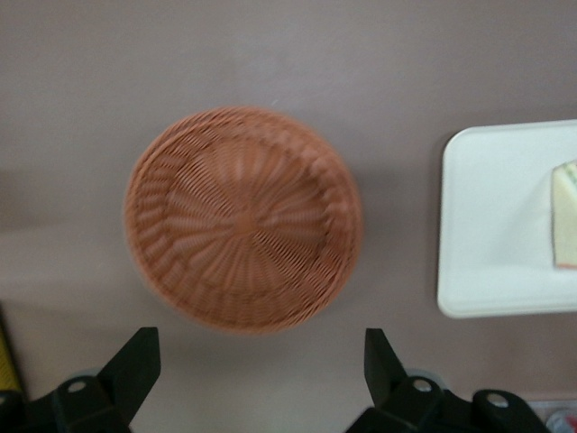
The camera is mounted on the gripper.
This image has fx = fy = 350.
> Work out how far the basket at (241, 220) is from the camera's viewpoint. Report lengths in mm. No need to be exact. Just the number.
476
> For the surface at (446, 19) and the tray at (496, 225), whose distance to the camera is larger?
tray at (496, 225)
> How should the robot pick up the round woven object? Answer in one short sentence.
Grip it gently by the rim so the weave isn't crushed or bent.
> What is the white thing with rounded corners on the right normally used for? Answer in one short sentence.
It is normally used for holding or serving food.
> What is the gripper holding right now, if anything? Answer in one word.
Nothing
